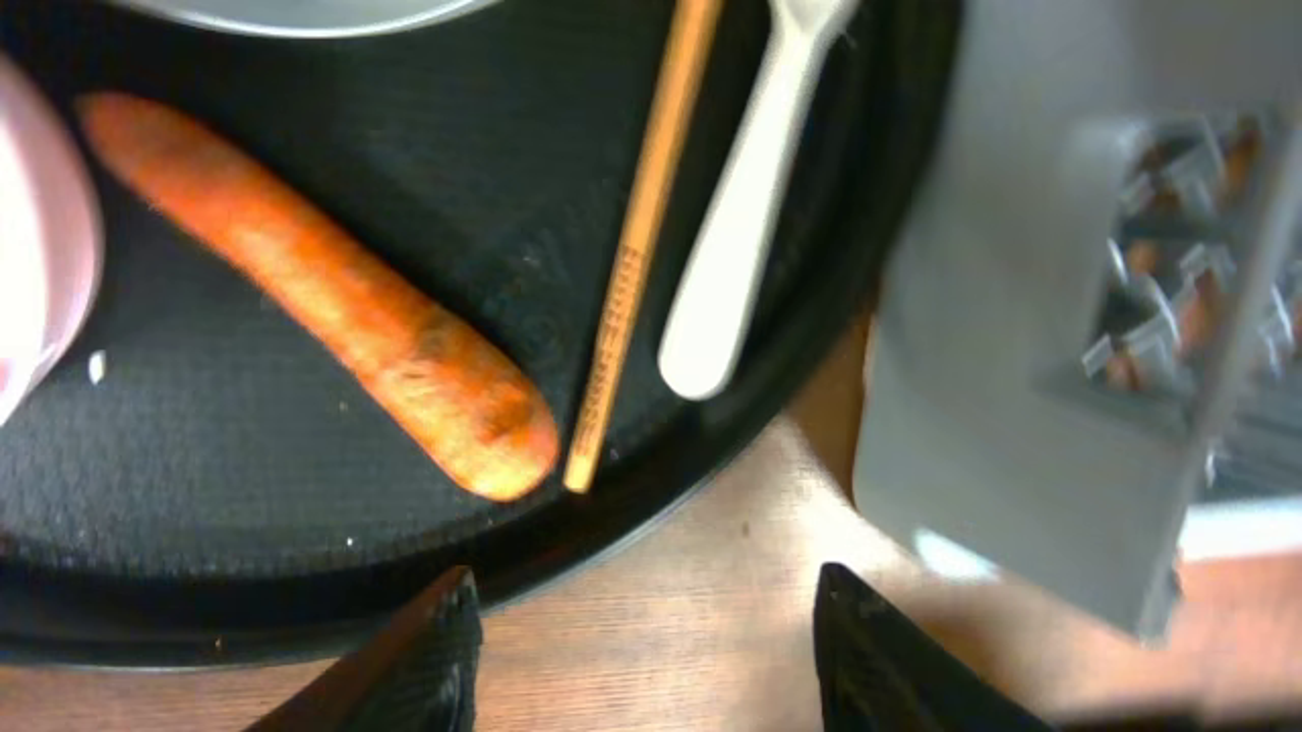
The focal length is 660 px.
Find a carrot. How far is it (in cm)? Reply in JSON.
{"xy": [450, 387], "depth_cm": 15.9}
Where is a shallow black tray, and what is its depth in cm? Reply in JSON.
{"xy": [228, 509], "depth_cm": 18.0}
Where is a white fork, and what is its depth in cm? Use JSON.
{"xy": [706, 326], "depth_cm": 19.3}
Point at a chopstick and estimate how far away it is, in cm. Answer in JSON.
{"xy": [688, 43], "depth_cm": 17.4}
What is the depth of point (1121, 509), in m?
0.139
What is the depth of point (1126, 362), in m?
0.140
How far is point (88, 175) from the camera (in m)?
0.153
